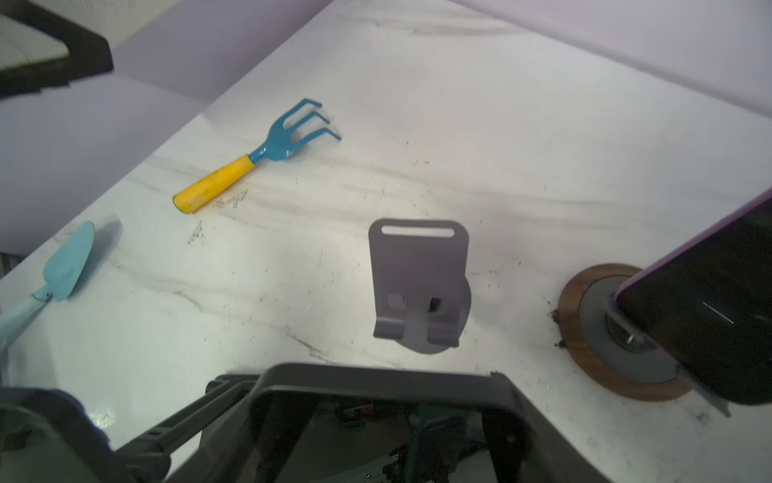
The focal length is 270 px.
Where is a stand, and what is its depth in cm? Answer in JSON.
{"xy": [417, 272], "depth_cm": 17.2}
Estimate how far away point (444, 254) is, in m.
0.162
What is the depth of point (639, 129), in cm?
27.0
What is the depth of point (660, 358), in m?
0.191
